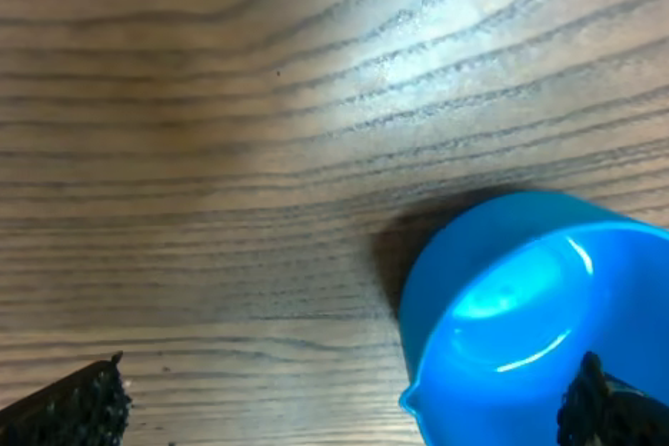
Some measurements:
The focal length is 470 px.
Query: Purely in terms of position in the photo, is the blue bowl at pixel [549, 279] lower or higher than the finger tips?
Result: higher
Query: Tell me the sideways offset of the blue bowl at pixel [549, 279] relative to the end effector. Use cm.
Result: 6.9 right
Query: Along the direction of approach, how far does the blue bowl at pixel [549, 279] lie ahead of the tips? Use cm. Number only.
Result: 6.6
